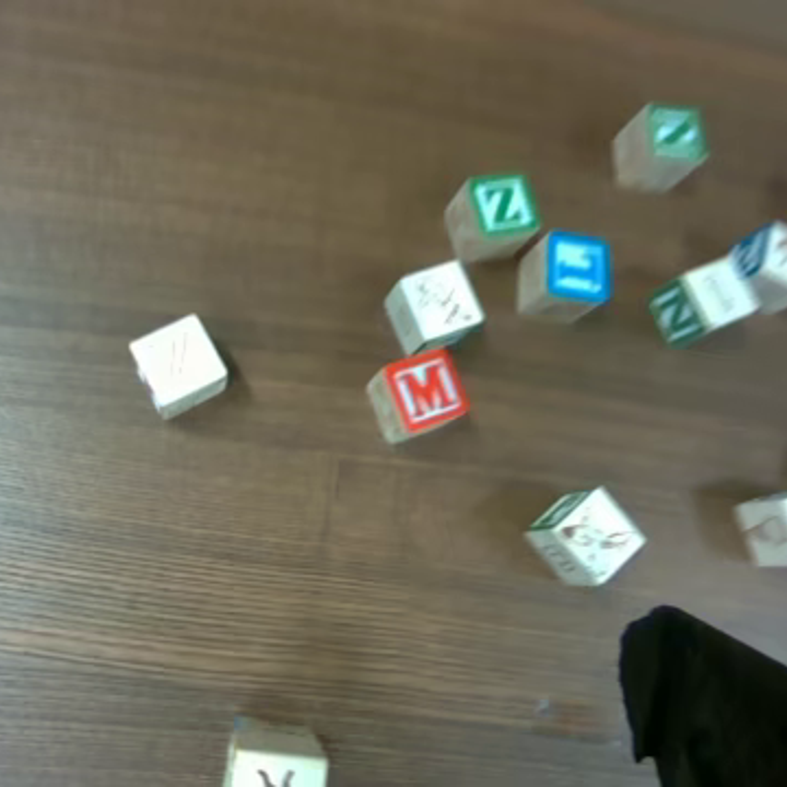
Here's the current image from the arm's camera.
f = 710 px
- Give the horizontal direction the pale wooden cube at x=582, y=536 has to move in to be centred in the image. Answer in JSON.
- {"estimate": "left"}
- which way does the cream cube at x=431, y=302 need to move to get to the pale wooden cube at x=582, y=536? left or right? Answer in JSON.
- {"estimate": "right"}
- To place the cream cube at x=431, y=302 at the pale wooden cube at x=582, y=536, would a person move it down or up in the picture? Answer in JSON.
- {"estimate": "down"}
